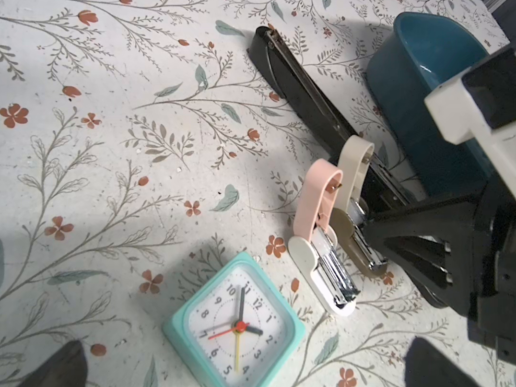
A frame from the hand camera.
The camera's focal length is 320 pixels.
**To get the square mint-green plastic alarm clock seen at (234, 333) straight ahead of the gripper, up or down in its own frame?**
down

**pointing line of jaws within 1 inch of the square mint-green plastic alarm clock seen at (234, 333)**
no

